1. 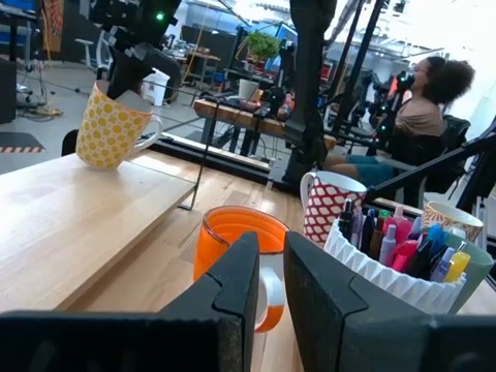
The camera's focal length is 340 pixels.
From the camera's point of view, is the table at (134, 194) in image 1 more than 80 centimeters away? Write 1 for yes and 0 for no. 0
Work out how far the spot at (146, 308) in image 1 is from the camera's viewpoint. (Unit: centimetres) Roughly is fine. 33 centimeters
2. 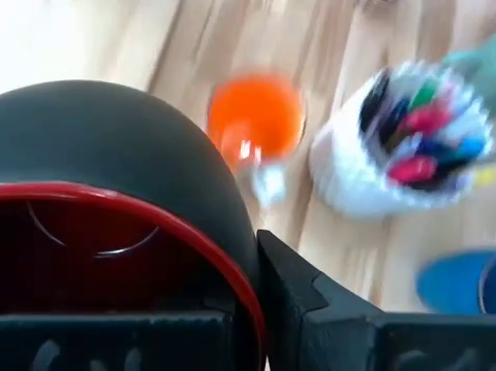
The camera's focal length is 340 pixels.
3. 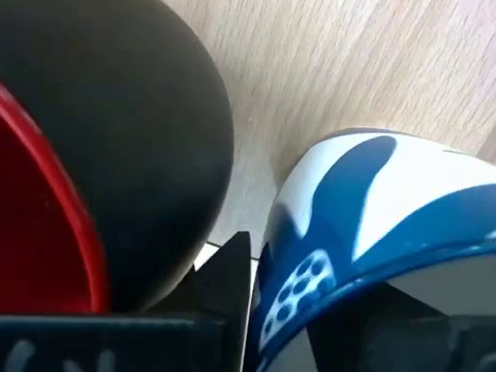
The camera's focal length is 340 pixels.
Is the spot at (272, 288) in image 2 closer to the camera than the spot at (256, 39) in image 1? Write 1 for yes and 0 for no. 1
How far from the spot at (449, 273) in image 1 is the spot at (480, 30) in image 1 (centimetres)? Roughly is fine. 415 centimeters
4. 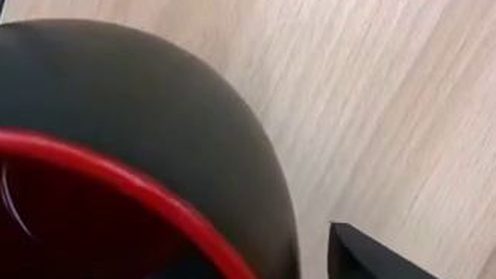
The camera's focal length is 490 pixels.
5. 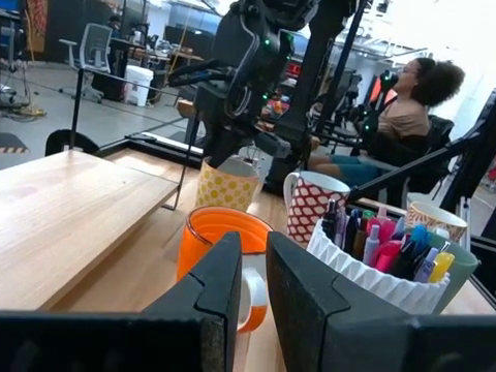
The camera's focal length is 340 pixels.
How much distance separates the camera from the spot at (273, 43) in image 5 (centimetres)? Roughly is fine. 39 centimeters
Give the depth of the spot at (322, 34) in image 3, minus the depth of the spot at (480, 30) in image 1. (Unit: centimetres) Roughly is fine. -326 centimeters
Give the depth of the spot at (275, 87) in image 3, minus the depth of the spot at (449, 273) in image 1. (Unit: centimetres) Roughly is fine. -13 centimeters
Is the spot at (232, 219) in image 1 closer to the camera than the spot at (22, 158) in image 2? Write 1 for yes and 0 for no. 0
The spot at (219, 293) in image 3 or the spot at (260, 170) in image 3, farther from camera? the spot at (260, 170) in image 3
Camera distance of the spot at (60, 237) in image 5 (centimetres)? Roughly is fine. 32 centimeters
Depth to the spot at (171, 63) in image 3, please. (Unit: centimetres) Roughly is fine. 8 centimeters
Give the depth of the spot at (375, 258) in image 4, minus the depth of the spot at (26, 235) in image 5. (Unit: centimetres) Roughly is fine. -22 centimeters
